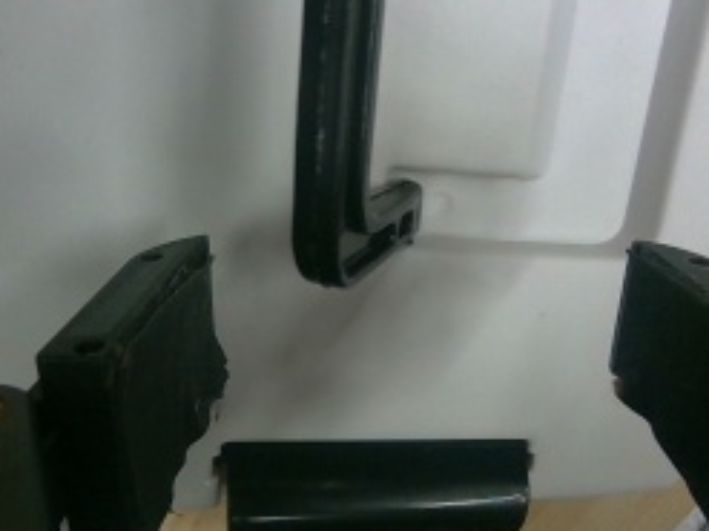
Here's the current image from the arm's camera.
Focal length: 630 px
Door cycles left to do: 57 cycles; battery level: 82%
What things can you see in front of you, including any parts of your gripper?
Black handle, white panel, black gripper fingers
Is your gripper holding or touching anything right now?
No, your gripper's fingers are open with nothing held between them.
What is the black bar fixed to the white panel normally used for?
It is a handle, normally gripped to pull something open.
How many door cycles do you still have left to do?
57 cycles
What distance separates the black handle @ x=345, y=104 from the camera, in cm? Tell me briefly.
The depth of the black handle @ x=345, y=104 is 7 cm.
Measure the straight-line distance from the point @ x=374, y=492 to the black handle @ x=345, y=104. I need it in cm. Answer in a sentence.
The straight-line distance between the point @ x=374, y=492 and the black handle @ x=345, y=104 is 9 cm.
depth of pixel x=78, y=520
I need it in cm. Tell me briefly.
The camera is separated from pixel x=78, y=520 by 7 cm.
Can you tell if the point @ x=374, y=492 is more than 20 cm away from the camera?
No.
